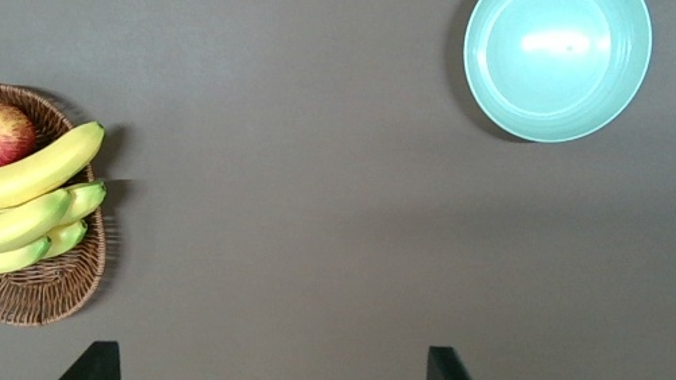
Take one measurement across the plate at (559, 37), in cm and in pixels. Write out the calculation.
Actual size ≈ 19.4 cm
Edge pixels: (465, 46), (651, 46)
Apparent size = 651 - 465 = 186 px
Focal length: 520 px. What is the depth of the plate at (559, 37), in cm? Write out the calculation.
Distance from the camera = focal length · actual size / apparent size = 520 · 19.4 / 186 = 54.2 cm
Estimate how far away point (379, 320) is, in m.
0.63
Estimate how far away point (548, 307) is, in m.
0.62
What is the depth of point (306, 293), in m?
0.62
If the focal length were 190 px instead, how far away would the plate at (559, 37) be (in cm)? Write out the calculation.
Distance from the camera = focal length · actual size / apparent size = 190 · 19.4 / 186 = 19.8 cm
